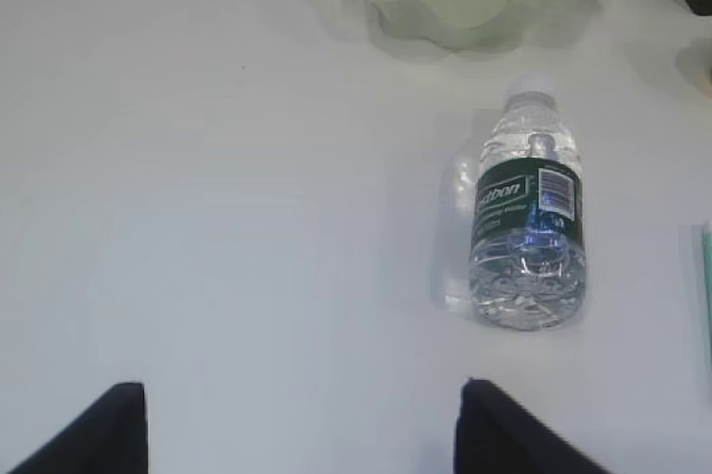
Input: Looking at the gripper, is the bottle off to its left or its right?
A. right
B. left
Output: A. right
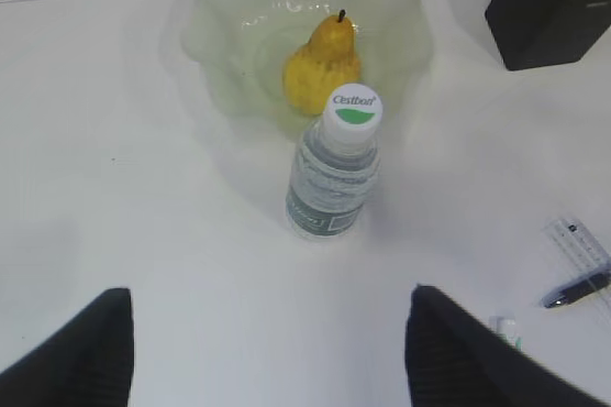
Input: Looking at the gripper, is the bottle off to its left or its right?
A. left
B. right
Output: B. right
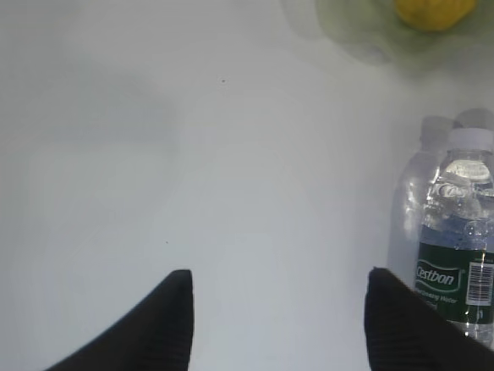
Input: Looking at the gripper, is the bottle at pixel (458, 268) off to its left or its right?
A. left
B. right
Output: B. right
